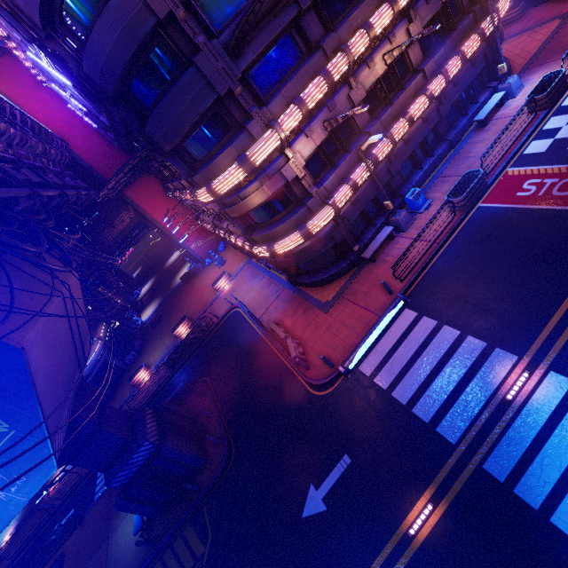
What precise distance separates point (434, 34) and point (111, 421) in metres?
28.0

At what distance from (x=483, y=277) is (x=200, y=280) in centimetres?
3022

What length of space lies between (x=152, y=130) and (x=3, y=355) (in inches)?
427

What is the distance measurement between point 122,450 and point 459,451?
15.3 m

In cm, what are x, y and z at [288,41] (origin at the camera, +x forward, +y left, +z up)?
(1338, -23, 1143)

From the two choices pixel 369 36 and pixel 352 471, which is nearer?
pixel 352 471

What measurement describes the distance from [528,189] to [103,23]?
1933 cm

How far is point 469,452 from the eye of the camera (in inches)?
362

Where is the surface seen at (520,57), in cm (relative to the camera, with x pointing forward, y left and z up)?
(2042, -1701, 1631)

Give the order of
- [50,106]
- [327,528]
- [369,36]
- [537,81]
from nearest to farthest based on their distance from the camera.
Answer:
[327,528], [369,36], [537,81], [50,106]

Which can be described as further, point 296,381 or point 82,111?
point 82,111

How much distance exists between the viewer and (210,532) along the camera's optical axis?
44.1 ft

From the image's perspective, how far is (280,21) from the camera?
12.3m

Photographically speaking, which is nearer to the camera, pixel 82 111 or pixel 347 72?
pixel 347 72

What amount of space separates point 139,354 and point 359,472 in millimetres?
30012

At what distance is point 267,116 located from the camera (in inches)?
515

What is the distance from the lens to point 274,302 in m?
21.6

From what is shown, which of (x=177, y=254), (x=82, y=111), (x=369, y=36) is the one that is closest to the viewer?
(x=369, y=36)

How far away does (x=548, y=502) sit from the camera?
7.54 m

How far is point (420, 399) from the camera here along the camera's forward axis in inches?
437

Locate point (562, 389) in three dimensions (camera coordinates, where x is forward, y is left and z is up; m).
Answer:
(8.70, -8.52, -3.22)

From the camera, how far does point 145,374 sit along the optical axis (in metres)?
28.4

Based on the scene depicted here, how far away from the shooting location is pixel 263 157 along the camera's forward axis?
42.9 feet
